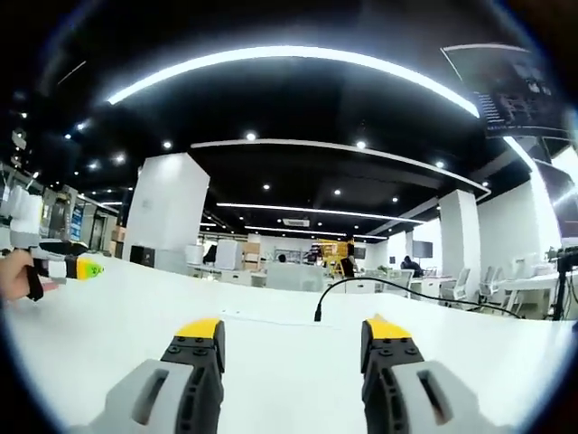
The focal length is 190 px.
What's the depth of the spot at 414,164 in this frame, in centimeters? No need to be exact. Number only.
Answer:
263
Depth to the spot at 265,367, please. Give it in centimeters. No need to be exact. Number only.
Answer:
20
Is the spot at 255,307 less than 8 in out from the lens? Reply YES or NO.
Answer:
NO
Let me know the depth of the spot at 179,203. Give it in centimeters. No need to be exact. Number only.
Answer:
266
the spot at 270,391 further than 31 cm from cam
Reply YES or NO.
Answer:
NO
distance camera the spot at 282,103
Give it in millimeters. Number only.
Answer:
2183
